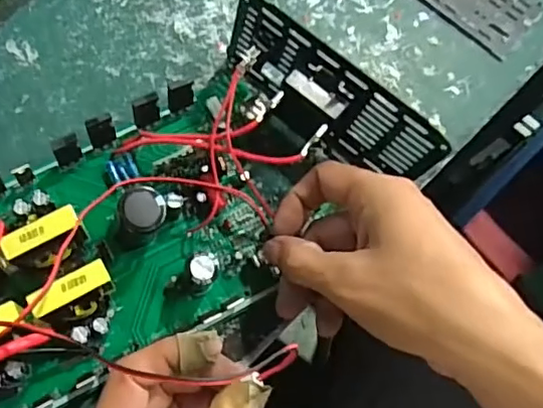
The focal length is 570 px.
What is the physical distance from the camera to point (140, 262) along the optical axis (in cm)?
31.1

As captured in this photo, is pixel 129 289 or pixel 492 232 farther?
pixel 492 232

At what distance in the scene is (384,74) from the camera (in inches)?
15.00

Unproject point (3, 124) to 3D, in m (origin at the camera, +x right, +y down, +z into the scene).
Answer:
(-0.161, -0.048, 0.320)

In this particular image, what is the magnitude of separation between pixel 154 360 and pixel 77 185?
125 mm

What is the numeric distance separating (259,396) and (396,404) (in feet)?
0.99

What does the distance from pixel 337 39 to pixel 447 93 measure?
7.6cm

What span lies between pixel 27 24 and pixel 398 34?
0.24 meters

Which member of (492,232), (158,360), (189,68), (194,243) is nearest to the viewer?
(158,360)

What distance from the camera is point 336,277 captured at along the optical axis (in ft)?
0.89

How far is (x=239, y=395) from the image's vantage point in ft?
0.81

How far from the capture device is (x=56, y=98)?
333 mm

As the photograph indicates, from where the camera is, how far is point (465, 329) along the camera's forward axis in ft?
0.81

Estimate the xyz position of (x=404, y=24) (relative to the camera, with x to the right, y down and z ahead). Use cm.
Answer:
(8.2, -11.5, 39.4)

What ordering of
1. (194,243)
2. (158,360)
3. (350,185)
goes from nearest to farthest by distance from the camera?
1. (158,360)
2. (350,185)
3. (194,243)

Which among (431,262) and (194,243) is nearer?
(431,262)

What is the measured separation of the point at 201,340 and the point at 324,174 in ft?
0.36

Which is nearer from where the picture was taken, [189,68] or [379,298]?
[379,298]

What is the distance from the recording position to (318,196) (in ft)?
1.02

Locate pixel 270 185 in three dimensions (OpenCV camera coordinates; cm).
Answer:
(-0.2, -1.1, 34.4)

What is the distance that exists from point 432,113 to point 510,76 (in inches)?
2.26

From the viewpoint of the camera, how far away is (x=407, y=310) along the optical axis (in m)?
0.25

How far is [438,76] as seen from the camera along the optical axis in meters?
0.39
